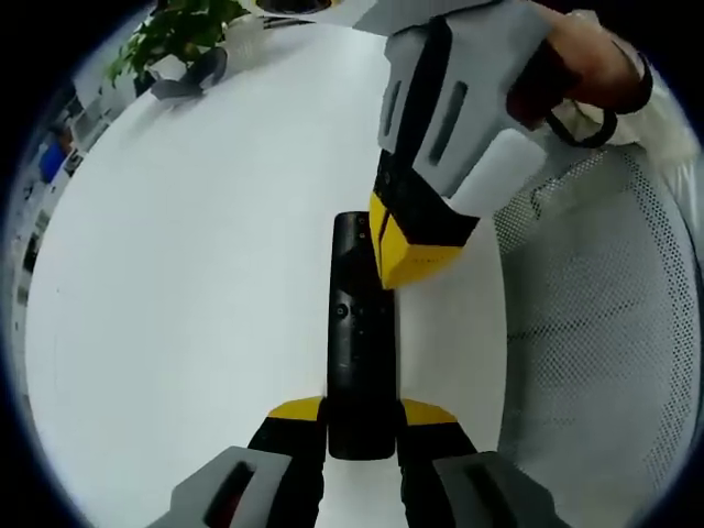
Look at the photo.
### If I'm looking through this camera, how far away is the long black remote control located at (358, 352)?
Looks like 11.4 cm.

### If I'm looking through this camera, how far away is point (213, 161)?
Looks like 17.8 cm.

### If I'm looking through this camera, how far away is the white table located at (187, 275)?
Looks like 13.9 cm.

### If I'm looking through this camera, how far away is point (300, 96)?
Looks like 22.4 cm.

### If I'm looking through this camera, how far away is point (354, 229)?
Looks like 13.3 cm.

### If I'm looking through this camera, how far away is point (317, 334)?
Looks like 13.4 cm.

